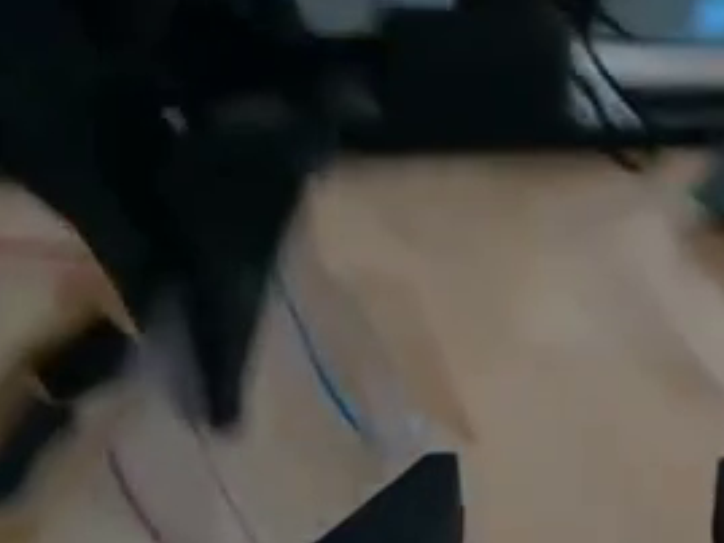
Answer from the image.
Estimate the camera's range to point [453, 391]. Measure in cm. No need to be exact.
39
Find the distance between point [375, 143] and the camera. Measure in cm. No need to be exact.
57
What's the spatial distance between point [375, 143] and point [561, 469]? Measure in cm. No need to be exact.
28
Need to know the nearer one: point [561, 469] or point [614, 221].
point [561, 469]
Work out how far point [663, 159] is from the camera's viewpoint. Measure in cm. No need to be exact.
60
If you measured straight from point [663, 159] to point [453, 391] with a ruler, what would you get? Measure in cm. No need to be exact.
30
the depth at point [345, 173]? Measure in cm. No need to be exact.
55
